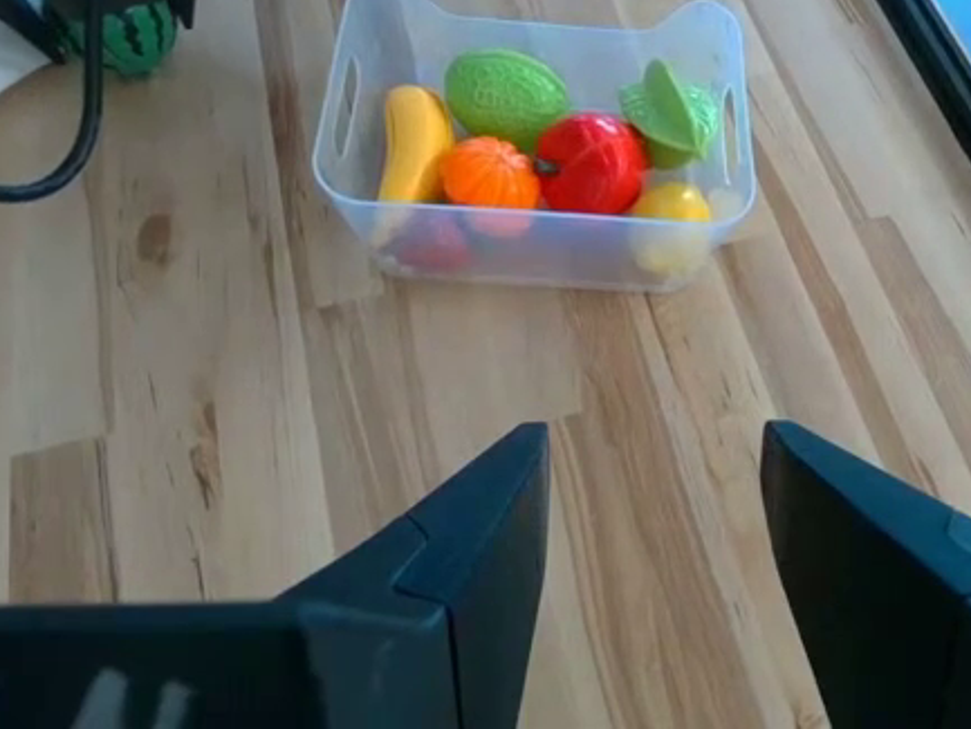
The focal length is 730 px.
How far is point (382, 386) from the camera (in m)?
0.36
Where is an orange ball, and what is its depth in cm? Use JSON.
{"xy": [492, 173], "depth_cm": 36.8}
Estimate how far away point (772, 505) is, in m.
0.10
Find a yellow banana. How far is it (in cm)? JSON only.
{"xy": [411, 135], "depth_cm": 38.0}
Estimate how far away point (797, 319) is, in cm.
39.9
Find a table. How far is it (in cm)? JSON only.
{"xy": [180, 371], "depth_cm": 35.1}
